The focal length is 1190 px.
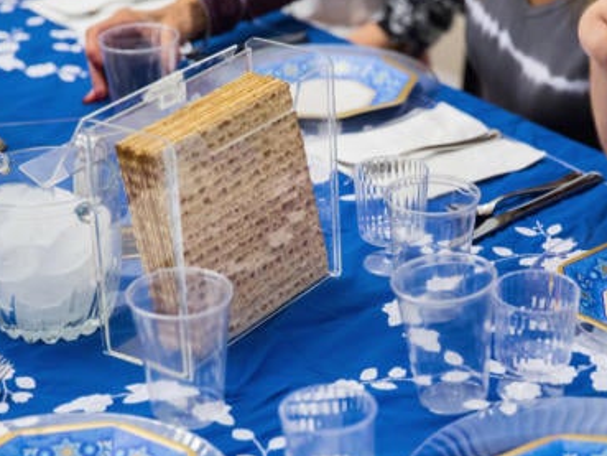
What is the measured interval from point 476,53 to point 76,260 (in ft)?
3.47

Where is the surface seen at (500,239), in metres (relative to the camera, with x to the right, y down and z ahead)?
(0.22, 0.01, 1.33)

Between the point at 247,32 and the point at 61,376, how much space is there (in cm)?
98

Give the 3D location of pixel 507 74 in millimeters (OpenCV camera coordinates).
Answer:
(328, -246, 1903)

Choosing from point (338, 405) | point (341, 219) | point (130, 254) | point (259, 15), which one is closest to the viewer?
point (338, 405)

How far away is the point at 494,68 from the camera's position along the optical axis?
1.95 meters

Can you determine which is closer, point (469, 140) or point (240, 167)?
point (240, 167)

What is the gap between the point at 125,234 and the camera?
44.9 inches

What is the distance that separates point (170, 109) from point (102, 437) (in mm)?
332

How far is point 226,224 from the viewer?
1122mm

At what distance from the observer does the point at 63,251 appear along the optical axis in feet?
3.76

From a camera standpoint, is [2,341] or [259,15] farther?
[259,15]

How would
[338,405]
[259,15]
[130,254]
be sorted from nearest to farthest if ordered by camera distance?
[338,405], [130,254], [259,15]

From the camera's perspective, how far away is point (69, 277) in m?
1.15

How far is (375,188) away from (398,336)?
0.21m

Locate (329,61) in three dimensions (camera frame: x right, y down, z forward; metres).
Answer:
(0.03, -0.18, 1.28)

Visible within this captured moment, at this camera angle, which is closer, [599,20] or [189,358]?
[189,358]

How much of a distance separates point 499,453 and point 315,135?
639 millimetres

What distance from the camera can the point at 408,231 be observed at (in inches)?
47.2

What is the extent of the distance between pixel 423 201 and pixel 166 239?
13.4 inches

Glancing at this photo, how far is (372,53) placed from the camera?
5.85 feet

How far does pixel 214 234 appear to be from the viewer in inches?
43.6

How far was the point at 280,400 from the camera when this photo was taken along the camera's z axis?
108 centimetres
